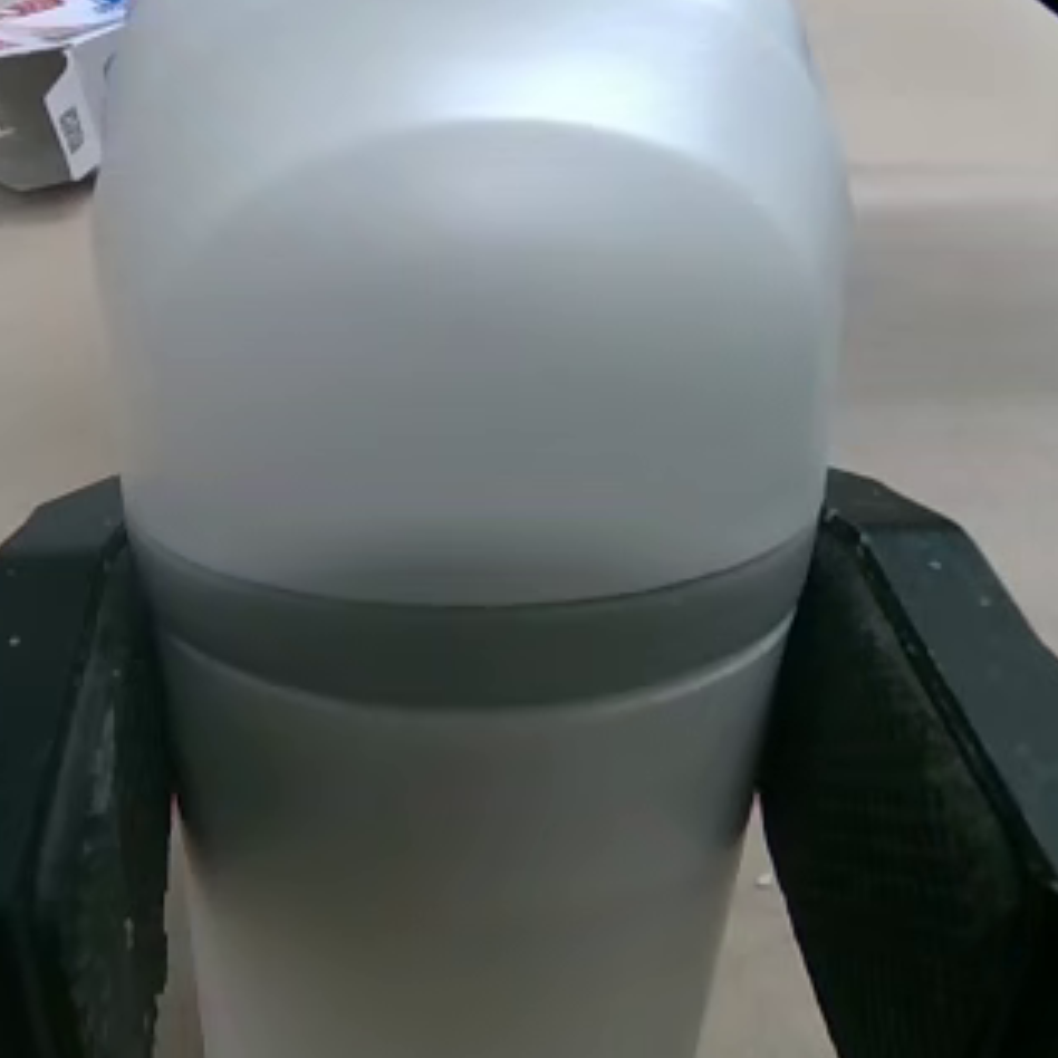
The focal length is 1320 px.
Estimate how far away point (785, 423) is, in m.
0.07
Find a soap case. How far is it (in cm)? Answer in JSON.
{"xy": [463, 483], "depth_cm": 6.5}
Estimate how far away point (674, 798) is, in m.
0.07
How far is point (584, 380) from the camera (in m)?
0.06
